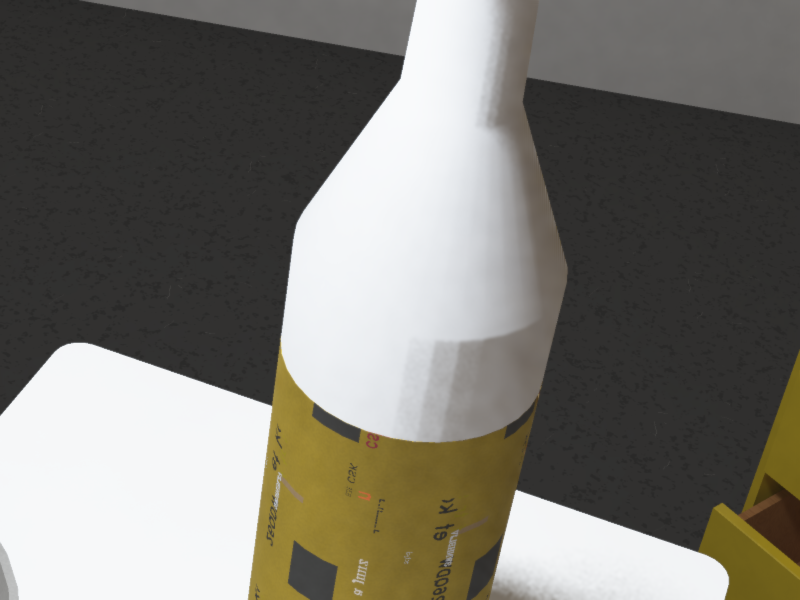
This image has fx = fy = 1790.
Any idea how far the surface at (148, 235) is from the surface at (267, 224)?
0.16 m.
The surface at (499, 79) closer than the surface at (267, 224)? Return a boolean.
True
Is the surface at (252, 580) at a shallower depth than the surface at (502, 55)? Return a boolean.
False
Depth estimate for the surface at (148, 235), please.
2.31 m.
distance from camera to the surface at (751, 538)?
1.53 m.
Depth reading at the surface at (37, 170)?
2.39 m.
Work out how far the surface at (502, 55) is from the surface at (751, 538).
1.15 m.
